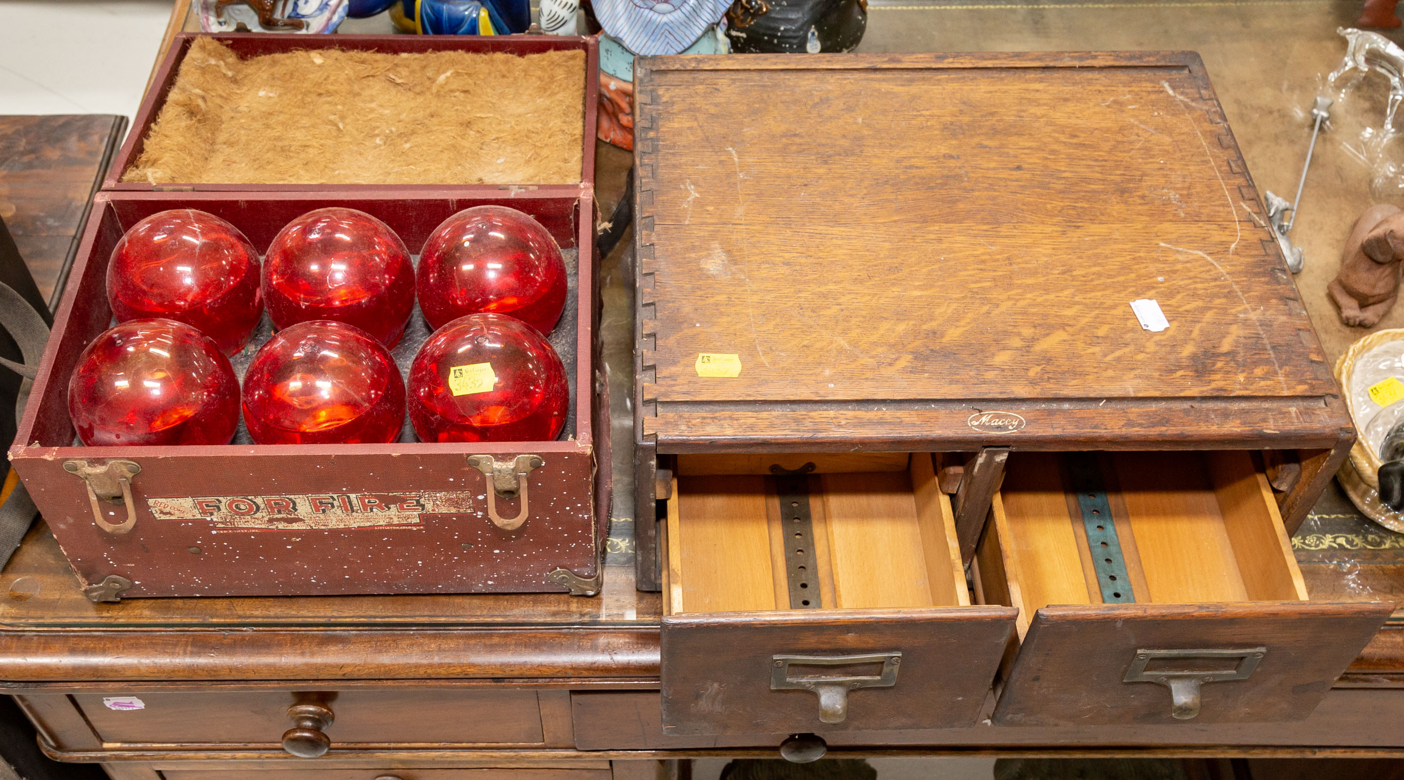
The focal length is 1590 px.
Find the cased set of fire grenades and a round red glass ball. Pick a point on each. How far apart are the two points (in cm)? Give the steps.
Cased set of fire grenades: pixel (326, 333), depth ~ 91.1 cm
Round red glass ball: pixel (153, 387), depth ~ 88.6 cm
Gap across the image ~ 9.6 cm
Depth gap = 91.1 - 88.6 = 2.5 cm
Total distance = sqrt(gap across the image**2 + depth gap**2) = sqrt(9.6**2 + 2.5**2) = 9.9 cm
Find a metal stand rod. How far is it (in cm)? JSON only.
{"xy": [1310, 149], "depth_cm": 121.2}
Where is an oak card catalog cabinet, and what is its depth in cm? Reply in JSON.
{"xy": [972, 400], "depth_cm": 88.3}
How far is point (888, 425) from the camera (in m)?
0.869
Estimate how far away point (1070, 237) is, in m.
0.962
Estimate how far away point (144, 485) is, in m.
0.880
